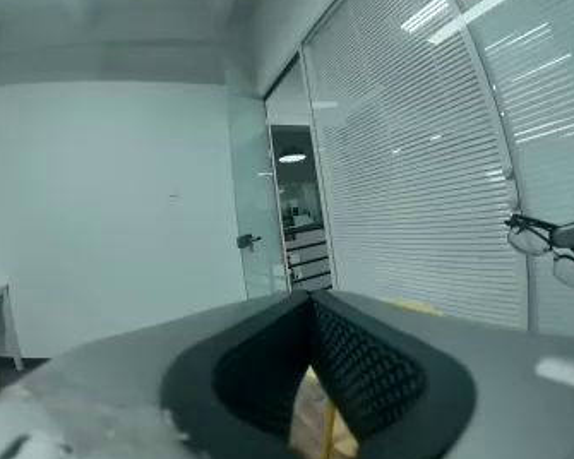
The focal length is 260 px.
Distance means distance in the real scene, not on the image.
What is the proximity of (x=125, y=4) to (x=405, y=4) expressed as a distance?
2748 mm

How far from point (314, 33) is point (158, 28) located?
1.826 metres

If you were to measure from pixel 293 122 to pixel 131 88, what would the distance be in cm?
177.0

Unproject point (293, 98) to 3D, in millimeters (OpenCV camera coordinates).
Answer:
(73, -1537, 2775)

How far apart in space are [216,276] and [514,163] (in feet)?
7.534

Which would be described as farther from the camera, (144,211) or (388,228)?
(144,211)

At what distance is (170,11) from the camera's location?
6.560 ft

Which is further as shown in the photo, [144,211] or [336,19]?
[144,211]

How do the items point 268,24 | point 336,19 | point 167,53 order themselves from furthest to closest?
point 167,53 > point 268,24 > point 336,19

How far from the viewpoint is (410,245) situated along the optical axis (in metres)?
1.112

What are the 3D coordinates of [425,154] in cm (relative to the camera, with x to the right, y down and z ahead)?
(56.4, -27.9, 93.2)

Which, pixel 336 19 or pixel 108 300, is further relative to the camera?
pixel 108 300

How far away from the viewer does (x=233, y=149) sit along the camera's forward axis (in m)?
1.663

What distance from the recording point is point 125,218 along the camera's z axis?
204.6cm

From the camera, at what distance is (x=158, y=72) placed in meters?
2.041

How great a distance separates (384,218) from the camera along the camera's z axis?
1.219 metres

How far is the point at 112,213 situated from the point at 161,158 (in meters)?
0.637

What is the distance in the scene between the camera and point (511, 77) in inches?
21.30

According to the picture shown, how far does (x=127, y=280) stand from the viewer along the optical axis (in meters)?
2.078

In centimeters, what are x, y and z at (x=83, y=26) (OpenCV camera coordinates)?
(-212.3, -185.1, 167.6)

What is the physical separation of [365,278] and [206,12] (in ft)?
10.002

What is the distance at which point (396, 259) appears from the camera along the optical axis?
47.19 inches

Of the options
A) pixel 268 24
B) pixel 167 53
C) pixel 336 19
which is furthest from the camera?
pixel 167 53
